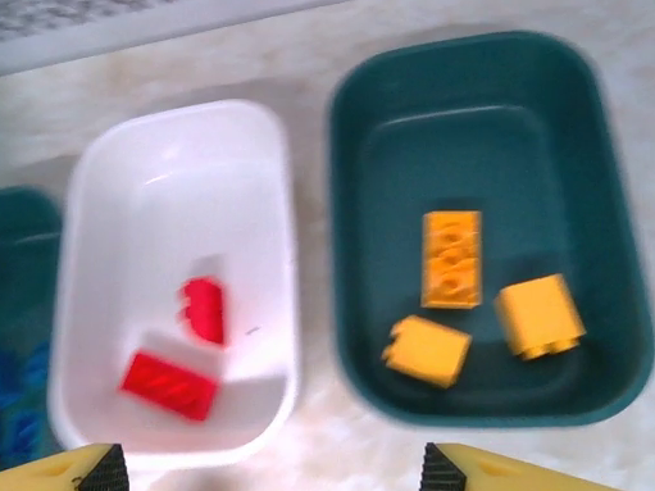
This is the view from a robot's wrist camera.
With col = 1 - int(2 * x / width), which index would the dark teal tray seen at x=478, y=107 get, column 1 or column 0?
column 0
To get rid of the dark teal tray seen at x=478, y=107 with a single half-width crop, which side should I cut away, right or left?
right
